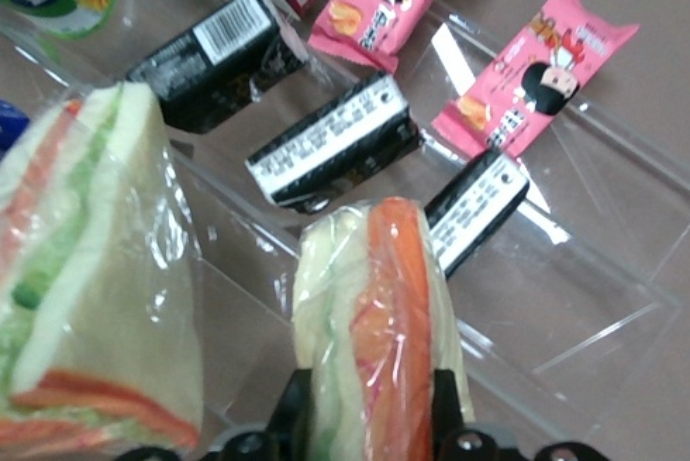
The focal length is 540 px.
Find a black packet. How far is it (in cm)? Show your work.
Position in the image: (203, 74)
Endpoints: (191, 27), (245, 105)
Size in the image = √((245 - 191)² + (105 - 27)²) = 95 px
True size ≈ 4.5 cm
Distance from the camera = focal length × true size / size in the image = 540 × 4.5 / 95 = 25.6 cm
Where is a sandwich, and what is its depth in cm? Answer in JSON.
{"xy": [78, 354], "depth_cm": 13.8}
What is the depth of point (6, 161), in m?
0.19
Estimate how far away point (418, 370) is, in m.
0.14
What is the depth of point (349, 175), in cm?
25.2
